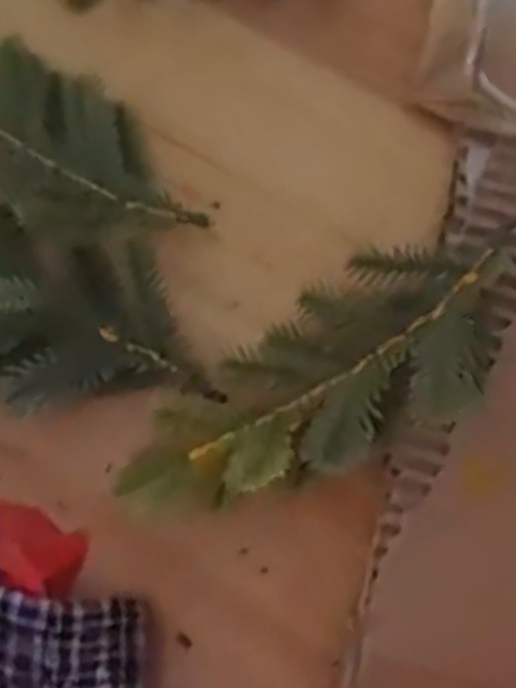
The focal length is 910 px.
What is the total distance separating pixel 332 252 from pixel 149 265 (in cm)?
5.5

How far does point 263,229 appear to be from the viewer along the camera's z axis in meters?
0.278

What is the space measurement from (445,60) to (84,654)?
0.199 meters

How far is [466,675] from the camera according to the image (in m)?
0.253

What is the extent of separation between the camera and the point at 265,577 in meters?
0.262

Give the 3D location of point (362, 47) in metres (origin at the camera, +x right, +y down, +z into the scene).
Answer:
(0.033, -0.095, 0.283)

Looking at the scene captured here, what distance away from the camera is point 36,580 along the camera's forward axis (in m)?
0.247

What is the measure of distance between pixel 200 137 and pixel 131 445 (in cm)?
9.7

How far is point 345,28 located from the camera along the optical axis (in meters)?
0.286

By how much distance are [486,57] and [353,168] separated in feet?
0.179

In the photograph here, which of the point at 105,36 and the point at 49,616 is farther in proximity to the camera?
the point at 105,36

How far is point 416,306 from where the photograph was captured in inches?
10.01

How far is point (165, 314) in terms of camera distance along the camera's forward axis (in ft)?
0.865

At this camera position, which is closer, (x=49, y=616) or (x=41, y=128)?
(x=49, y=616)

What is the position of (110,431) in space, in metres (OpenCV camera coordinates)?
(-0.042, 0.025, 0.268)

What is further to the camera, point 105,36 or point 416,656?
point 105,36

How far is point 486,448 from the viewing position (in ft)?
0.849

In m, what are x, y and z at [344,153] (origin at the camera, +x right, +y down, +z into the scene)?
(0.027, -0.059, 0.278)

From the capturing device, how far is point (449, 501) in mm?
256

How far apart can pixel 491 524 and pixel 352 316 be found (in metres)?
0.069
